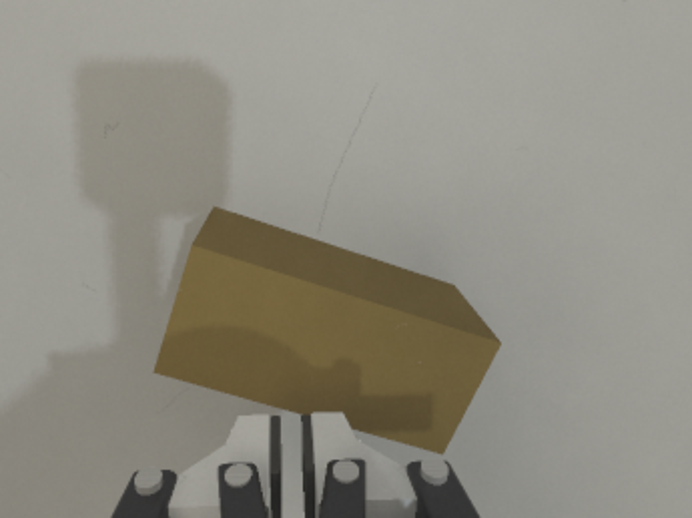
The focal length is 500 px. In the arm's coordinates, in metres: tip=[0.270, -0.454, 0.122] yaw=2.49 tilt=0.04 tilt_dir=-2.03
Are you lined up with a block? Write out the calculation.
Block: at (325, 332)
Going straight down, the gripper lands at: (290, 366)
Offset right in the image ~ 0.009 m
Offset up in the image ~ 0.009 m
Image right, in the arm's axes = (cos(yaw), sin(yaw)) = (cos(2.49), sin(2.49)) = (-0.795, 0.606)
Image up, in the arm's axes = (-sin(yaw), cos(yaw)) = (-0.606, -0.795)
Move = offset right * image right + offset up * image up = 0.009 * (-0.795, 0.606) + 0.009 * (-0.606, -0.795) = (-0.013, -0.002) m
Goal = tip + move = (0.270, -0.454) + (-0.013, -0.002) = (0.257, -0.456) m
Distance to move = sqrt((-0.013)**2 + (-0.002)**2) = 0.013 m
Lined up (within 0.02 m)? 0.013 < 0.02, so yes
